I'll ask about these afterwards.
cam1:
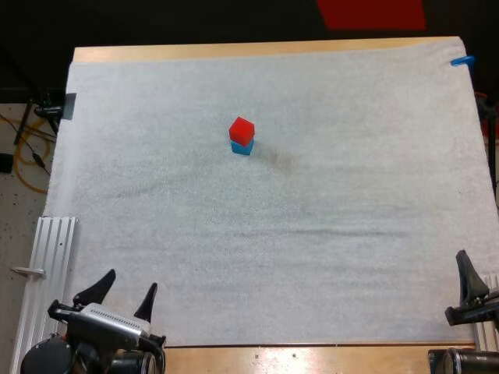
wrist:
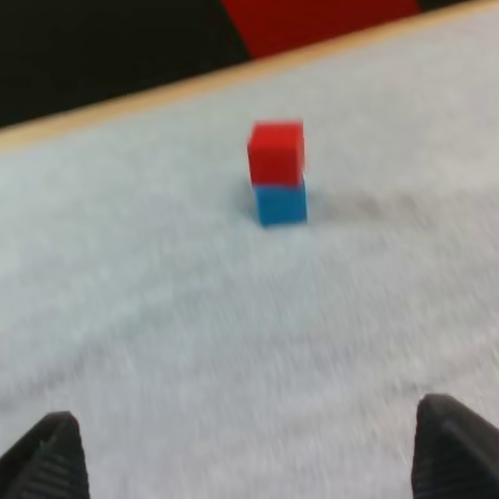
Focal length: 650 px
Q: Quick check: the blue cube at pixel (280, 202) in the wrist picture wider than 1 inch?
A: Yes.
